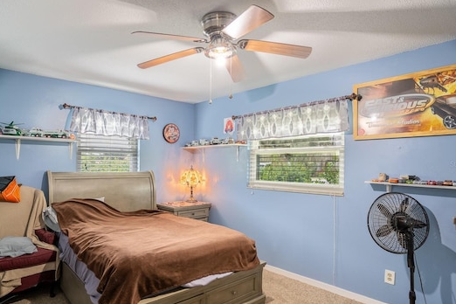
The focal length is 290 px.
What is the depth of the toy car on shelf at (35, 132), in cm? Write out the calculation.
Edges: (28, 132), (44, 133)
Actual size ~ 19.2 cm
Size in the image = sqrt((44 - 28)**2 + (133 - 132)**2) = 16 px
Depth = focal length * actual size / size in the image = 290 * 19.2 / 16 = 348.0 cm
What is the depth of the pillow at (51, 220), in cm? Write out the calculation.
Edges: (49, 205), (56, 232)
Actual size ~ 30.4 cm
Size in the image = sqrt((56 - 49)**2 + (232 - 205)**2) = 28 px
Depth = focal length * actual size / size in the image = 290 * 30.4 / 28 = 314.9 cm
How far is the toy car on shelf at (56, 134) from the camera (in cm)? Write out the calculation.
Edges: (43, 134), (69, 134)
Actual size ~ 31.9 cm
Size in the image = 69 - 43 = 26 px
Depth = focal length * actual size / size in the image = 290 * 31.9 / 26 = 355.8 cm
